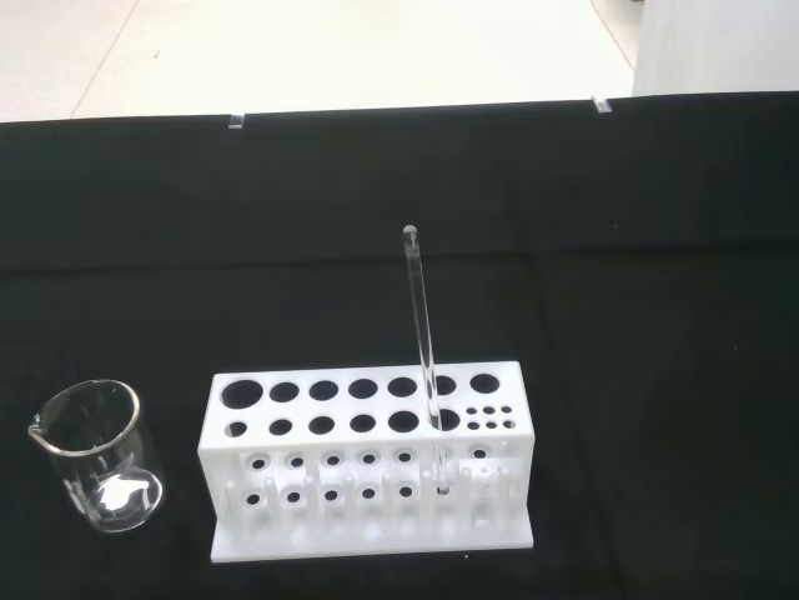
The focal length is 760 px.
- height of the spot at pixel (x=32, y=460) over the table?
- 0.0 cm
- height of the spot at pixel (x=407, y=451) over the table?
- 7.5 cm
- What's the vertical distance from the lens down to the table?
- 49.7 cm
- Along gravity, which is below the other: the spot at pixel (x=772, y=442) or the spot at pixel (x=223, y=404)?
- the spot at pixel (x=772, y=442)
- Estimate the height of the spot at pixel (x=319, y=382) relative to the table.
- 8.6 cm
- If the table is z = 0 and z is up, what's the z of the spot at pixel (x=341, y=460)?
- 6.7 cm
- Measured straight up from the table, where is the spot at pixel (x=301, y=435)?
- 8.9 cm
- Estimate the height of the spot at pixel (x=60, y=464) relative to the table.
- 8.5 cm
